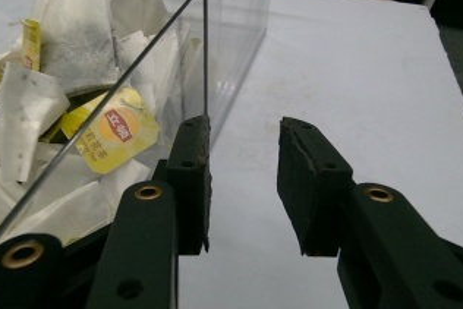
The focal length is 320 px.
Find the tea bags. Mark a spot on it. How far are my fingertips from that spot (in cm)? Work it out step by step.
Where the fingertips would meet: at (244, 157), depth ≈ 11.2 cm
Tea bags: at (19, 104), depth ≈ 11.0 cm
Forward = object depth - fingertip depth = 11.0 - 11.2 = -0.2 cm
Right of the fingertips ≈ -7.8 cm
Down from the fingertips ≈ -1.9 cm
Distance = √(forward² + right² + down²) = √((-0.2)² + (-7.8)² + (-1.9)²) = 8.0 cm
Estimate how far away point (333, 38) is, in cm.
32.5
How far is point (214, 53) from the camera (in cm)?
16.7
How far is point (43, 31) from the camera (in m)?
0.137
